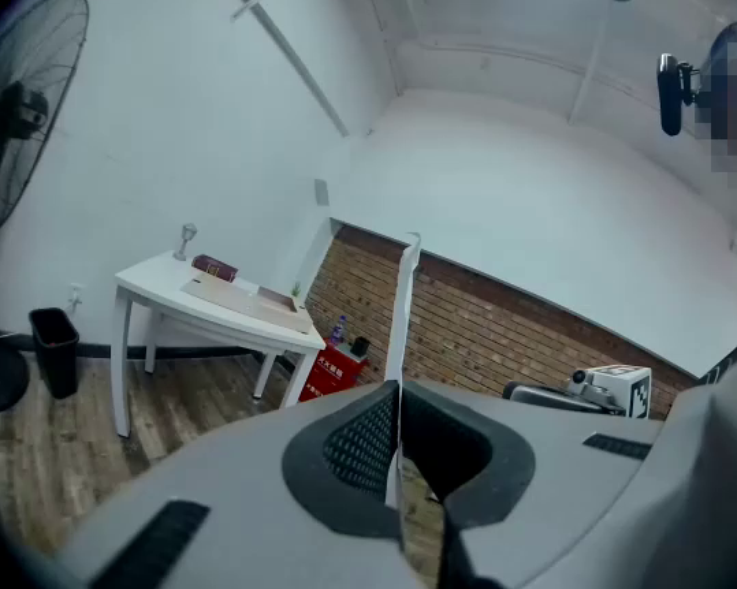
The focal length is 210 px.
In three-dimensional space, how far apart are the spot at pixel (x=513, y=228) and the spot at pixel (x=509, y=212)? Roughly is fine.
about 119 mm
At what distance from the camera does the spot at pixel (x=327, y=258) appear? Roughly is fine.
about 1762 mm
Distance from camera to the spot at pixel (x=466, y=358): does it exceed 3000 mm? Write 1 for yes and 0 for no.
0
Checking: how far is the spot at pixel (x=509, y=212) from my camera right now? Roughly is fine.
about 1068 mm
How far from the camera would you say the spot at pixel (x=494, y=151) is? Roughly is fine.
about 1128 mm
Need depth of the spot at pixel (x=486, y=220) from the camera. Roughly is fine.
about 1128 mm
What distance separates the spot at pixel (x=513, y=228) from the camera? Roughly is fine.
about 1050 mm
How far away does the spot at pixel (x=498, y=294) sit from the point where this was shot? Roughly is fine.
about 1180 mm
